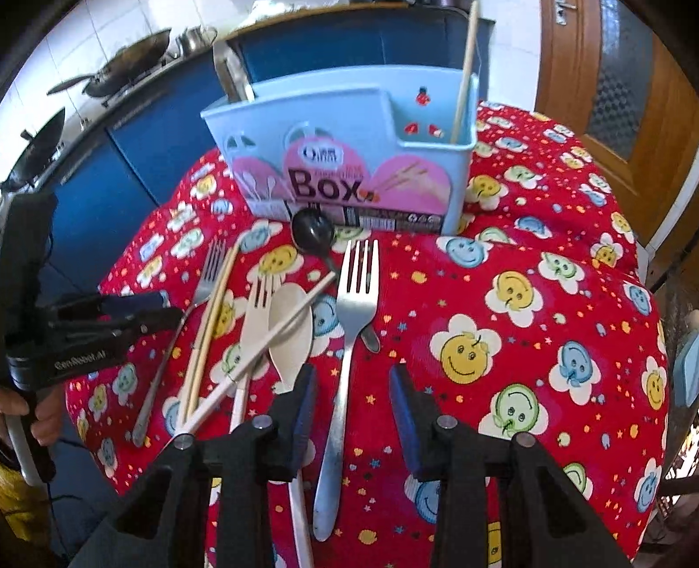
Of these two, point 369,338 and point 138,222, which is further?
point 138,222

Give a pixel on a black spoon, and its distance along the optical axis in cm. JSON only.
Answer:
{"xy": [312, 233], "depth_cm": 18.5}

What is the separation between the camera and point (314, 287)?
15.9 centimetres

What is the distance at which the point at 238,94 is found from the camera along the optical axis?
0.171 metres

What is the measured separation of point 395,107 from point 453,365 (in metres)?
0.180

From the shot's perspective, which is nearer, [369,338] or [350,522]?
[350,522]

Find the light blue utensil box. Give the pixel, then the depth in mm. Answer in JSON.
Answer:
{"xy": [341, 143], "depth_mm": 145}

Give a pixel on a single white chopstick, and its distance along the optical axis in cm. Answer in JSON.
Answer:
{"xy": [262, 350], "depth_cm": 14.5}

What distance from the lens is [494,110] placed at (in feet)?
0.996

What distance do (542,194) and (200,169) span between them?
1.383 feet

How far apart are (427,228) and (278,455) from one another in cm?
16.9

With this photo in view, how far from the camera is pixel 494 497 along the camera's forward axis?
0.084m

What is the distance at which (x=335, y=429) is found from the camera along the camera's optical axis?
120mm

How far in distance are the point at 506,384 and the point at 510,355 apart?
1.7cm

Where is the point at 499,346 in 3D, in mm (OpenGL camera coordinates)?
(82, -33, -129)

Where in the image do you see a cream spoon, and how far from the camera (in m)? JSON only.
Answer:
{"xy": [290, 328], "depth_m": 0.154}

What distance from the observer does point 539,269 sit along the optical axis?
0.149 meters

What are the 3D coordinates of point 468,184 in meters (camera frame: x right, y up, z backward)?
(0.104, 0.089, -0.209)

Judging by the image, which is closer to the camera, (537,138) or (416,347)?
(416,347)

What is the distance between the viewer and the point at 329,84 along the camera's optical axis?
0.164 metres

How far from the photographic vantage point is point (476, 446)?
61 millimetres
